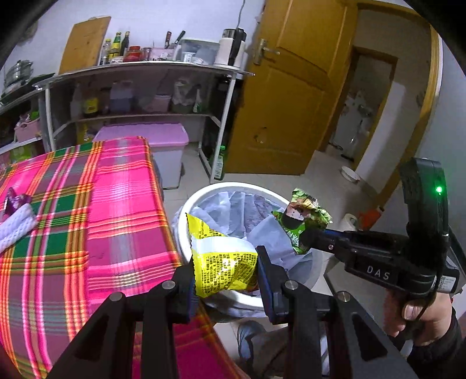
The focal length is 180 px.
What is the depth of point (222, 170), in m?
1.18
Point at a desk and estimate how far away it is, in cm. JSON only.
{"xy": [122, 204], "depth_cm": 21.3}
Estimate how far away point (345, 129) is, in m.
2.53
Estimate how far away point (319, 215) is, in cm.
16.4
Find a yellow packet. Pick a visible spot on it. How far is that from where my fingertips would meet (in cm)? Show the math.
Where the fingertips would meet: pixel (230, 250), depth ≈ 13.1 cm
Yellow packet: pixel (224, 262), depth ≈ 9.7 cm
Ahead = object depth − fingertip depth = 9.7 − 13.1 = -3.4 cm
Right of the fingertips ≈ -0.3 cm
Down from the fingertips ≈ -0.2 cm
Straight-line distance = √(ahead² + right² + down²) = √((-3.4)² + (-0.3)² + (-0.2)²) = 3.4 cm
